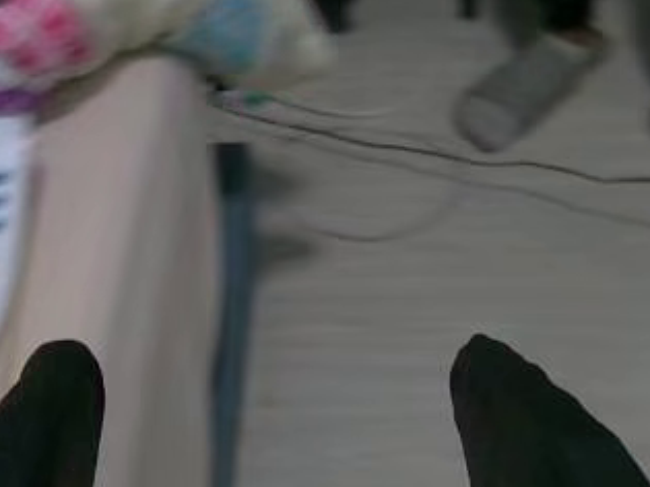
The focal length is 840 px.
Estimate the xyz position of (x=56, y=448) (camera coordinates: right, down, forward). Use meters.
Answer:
(-0.026, 0.020, 0.079)

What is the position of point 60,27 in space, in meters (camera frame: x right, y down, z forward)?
(-0.179, -0.147, 0.553)

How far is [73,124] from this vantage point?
59.3 centimetres

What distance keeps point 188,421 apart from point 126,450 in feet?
0.342

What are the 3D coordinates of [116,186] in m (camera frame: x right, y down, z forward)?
(-0.140, -0.038, 0.554)

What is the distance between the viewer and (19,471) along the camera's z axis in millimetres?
73

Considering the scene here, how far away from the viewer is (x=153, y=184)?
574 mm

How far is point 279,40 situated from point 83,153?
0.220 metres

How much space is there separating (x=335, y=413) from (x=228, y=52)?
0.440 meters

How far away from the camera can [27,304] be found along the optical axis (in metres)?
0.484

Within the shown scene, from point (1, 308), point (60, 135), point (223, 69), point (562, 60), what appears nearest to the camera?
point (1, 308)

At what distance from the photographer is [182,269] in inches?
22.92

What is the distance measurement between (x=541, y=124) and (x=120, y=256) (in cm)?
85.5

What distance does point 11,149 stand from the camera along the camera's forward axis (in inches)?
20.09

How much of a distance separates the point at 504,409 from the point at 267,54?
25.53 inches

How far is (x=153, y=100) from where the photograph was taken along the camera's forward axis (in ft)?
2.049

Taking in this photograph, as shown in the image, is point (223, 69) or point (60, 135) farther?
point (223, 69)

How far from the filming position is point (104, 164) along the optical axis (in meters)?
0.567

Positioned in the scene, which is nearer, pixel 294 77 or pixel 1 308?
pixel 1 308

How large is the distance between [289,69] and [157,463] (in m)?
0.383

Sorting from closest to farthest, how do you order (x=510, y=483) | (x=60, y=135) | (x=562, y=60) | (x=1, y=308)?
(x=510, y=483), (x=1, y=308), (x=60, y=135), (x=562, y=60)

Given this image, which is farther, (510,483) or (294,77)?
(294,77)

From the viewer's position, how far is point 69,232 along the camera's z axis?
1.719 ft
